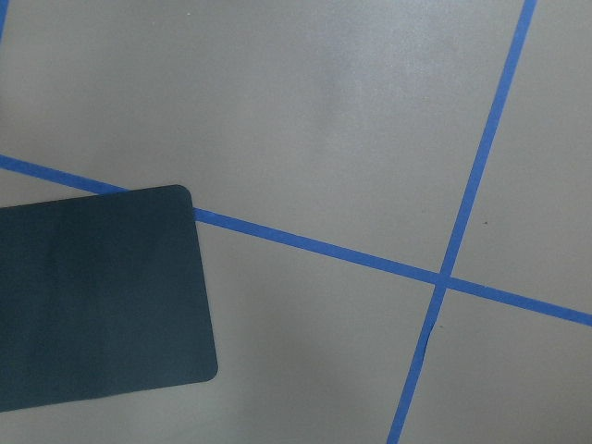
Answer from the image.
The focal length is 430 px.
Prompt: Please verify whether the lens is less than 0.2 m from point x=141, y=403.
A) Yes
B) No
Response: B

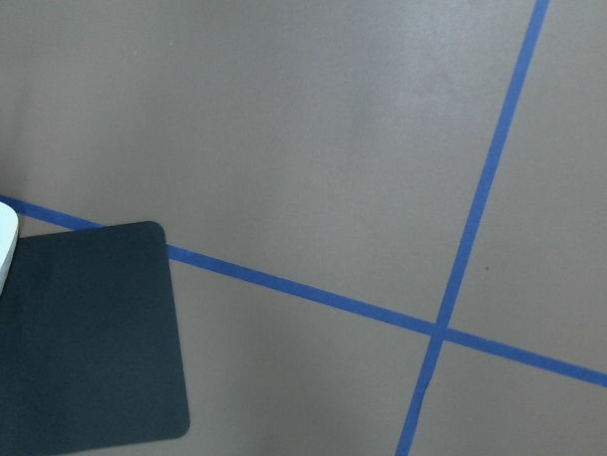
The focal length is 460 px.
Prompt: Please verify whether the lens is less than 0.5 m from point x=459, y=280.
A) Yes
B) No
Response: A

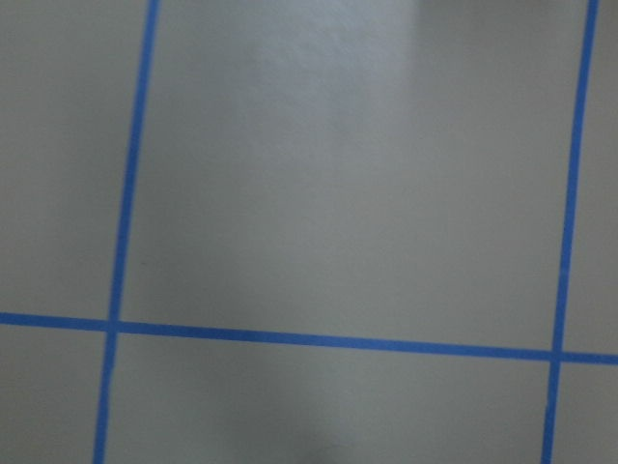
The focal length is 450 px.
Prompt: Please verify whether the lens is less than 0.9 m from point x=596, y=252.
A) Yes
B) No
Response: A

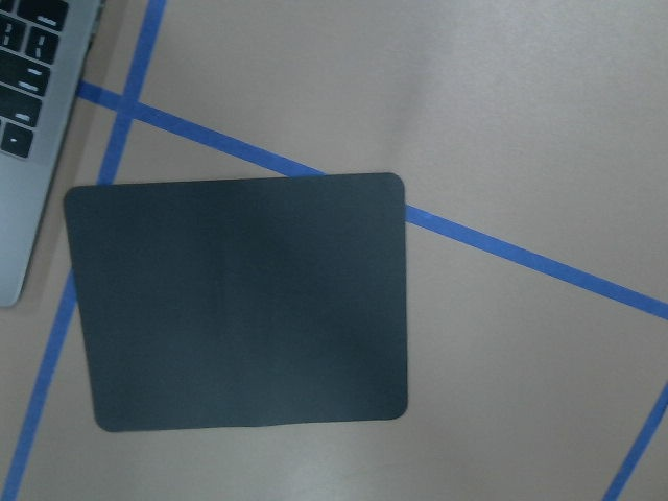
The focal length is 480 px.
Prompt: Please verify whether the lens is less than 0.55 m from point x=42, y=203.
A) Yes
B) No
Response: A

